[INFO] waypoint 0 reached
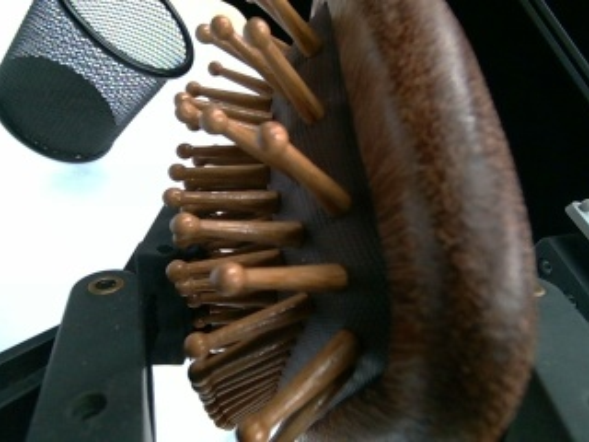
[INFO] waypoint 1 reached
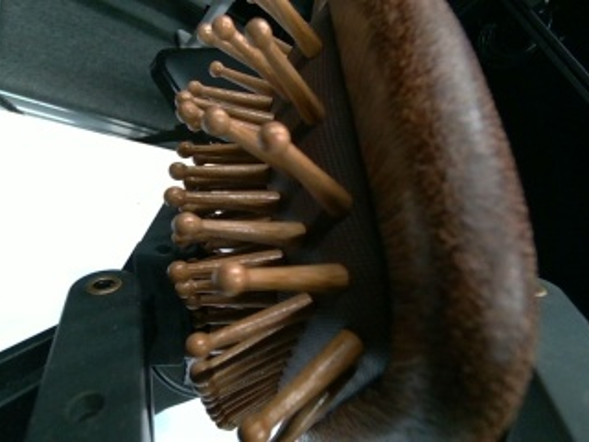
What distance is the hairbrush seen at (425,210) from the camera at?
Looks like 2.2 in.
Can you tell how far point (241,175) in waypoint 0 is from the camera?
It's 3.8 in away.
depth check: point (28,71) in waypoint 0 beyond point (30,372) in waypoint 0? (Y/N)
Y
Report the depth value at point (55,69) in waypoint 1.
49.5 in from the camera.
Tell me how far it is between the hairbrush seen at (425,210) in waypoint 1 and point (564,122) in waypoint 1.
Looks like 49.3 in.
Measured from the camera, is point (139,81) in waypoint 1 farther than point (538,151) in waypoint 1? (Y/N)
Y
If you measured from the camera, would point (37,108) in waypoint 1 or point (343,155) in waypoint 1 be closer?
Point (343,155) in waypoint 1.
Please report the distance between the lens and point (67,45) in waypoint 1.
Approximately 52.6 in.
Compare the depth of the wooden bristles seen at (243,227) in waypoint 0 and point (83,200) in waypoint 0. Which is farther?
Point (83,200) in waypoint 0 sits farther back.
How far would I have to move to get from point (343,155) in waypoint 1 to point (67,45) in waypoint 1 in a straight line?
It's about 63.6 in.
